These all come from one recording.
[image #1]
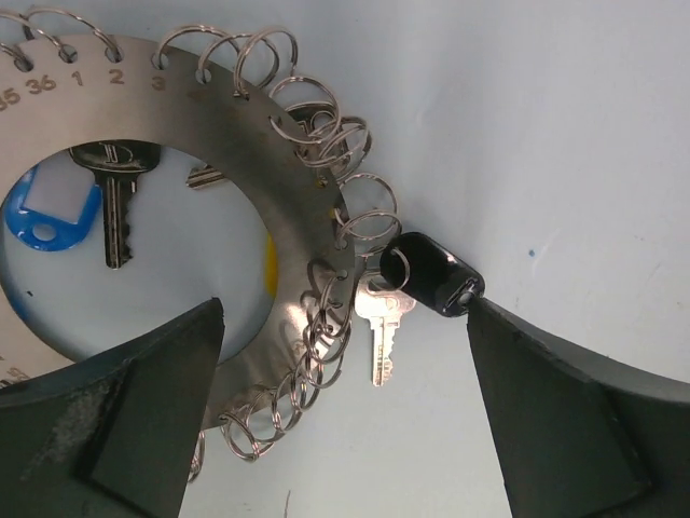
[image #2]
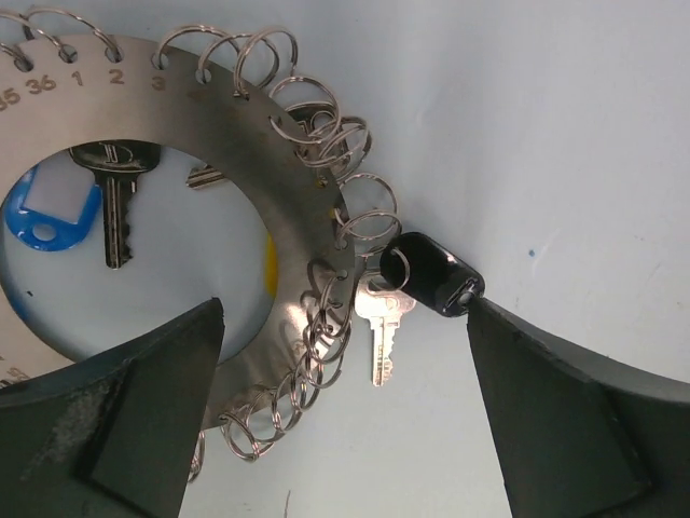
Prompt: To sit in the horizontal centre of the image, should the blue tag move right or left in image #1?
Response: right

